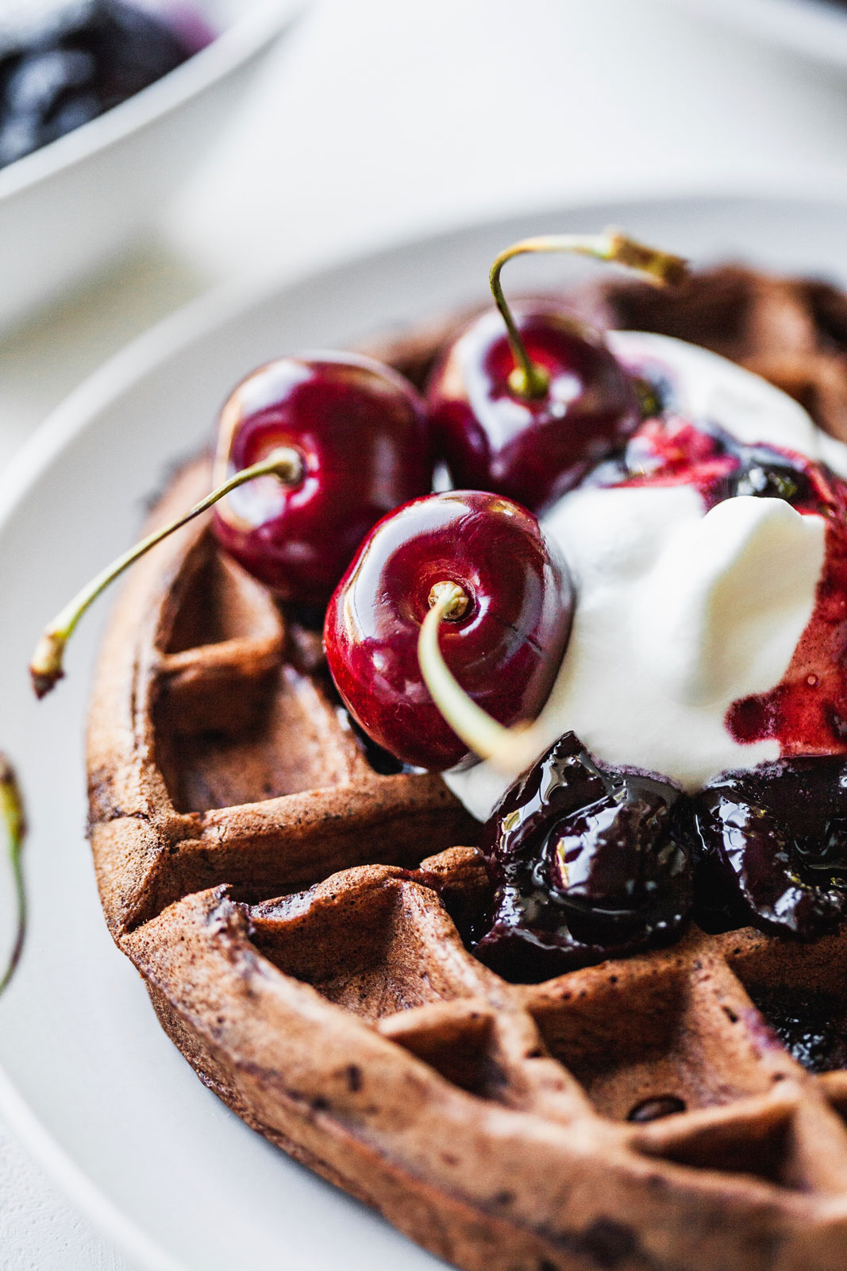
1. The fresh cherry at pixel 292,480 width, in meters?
I'd estimate 0.021 m.
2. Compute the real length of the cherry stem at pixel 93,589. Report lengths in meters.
Somewhere around 0.033 m.
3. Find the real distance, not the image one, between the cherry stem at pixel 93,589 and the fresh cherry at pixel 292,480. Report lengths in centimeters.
It comes to 2.4 cm.
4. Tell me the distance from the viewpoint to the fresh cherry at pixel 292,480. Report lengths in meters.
The fresh cherry at pixel 292,480 sits about 0.175 m away.
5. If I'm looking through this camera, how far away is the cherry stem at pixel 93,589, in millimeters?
Roughly 165 mm.
